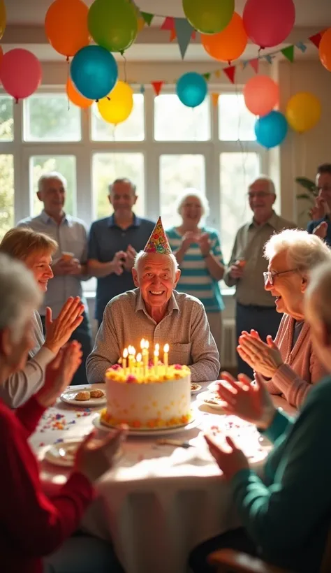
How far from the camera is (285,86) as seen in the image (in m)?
5.66

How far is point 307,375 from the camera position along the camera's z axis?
241 centimetres

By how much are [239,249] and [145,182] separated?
1524mm

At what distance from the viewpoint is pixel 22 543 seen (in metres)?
1.37

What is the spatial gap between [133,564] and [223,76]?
5.05m

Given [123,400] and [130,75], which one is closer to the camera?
[123,400]

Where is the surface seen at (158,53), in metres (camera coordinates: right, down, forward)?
(-0.06, -2.06, 5.61)

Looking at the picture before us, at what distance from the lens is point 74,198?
601cm

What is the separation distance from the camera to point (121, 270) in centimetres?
457

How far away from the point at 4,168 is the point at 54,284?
1821mm

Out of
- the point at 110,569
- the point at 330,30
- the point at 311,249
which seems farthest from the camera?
the point at 330,30

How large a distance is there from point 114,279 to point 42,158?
1.89m

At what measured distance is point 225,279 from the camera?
4.82 meters

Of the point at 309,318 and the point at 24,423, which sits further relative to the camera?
the point at 24,423

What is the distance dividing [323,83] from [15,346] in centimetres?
498

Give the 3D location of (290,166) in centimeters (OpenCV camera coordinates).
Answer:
(113, -108, 573)

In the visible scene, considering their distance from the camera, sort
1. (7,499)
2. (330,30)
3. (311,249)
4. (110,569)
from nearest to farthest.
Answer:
(7,499)
(110,569)
(311,249)
(330,30)

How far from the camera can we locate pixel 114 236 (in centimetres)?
480

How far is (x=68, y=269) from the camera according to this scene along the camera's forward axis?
4465 mm

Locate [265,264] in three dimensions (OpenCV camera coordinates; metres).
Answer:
(0.74, -0.16, 4.72)

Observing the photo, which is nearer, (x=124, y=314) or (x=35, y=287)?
(x=35, y=287)

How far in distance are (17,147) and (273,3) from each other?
294 centimetres

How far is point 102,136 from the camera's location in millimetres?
5992
